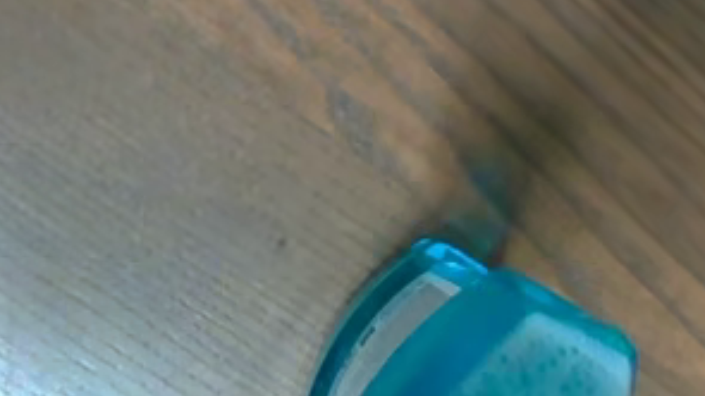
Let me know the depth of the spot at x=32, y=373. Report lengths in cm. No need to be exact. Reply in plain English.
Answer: 23 cm or so.
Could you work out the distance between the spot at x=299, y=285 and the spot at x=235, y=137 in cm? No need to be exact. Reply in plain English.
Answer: ~5 cm
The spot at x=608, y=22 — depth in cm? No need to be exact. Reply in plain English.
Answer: Depth: 25 cm.
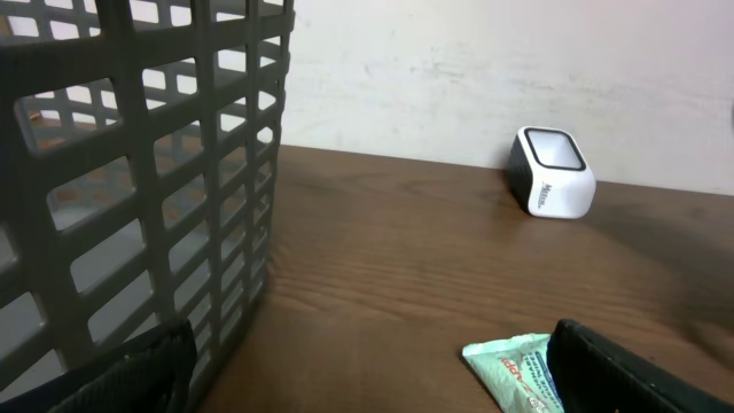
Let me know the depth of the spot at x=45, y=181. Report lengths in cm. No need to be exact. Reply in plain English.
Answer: 9 cm or so.
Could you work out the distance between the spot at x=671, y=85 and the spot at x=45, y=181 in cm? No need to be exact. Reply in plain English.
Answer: ~71 cm
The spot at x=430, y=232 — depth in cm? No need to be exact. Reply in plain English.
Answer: Depth: 45 cm.
